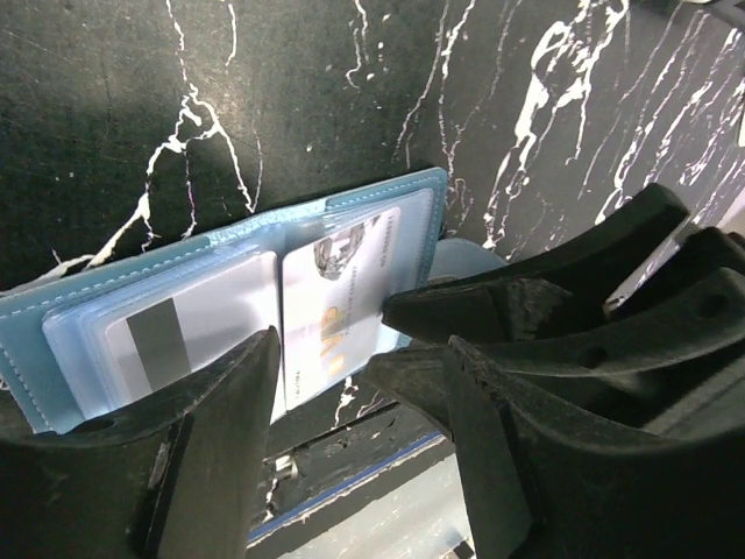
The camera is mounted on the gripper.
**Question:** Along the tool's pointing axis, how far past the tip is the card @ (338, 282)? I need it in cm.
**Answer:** ~3 centimeters.

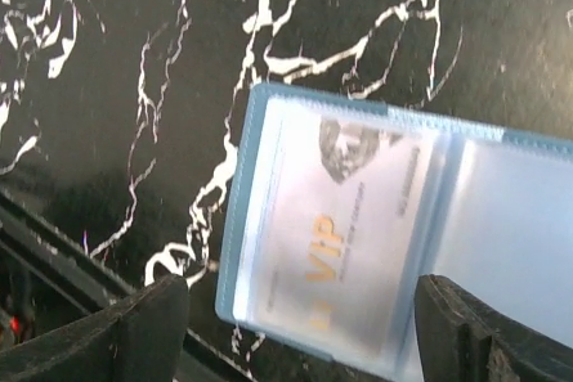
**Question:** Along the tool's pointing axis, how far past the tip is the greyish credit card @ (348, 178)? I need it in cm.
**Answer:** ~5 centimeters.

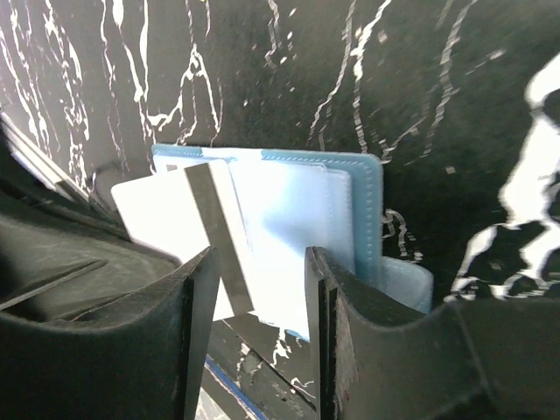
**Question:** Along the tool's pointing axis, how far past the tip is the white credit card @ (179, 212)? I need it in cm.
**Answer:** ~2 centimeters.

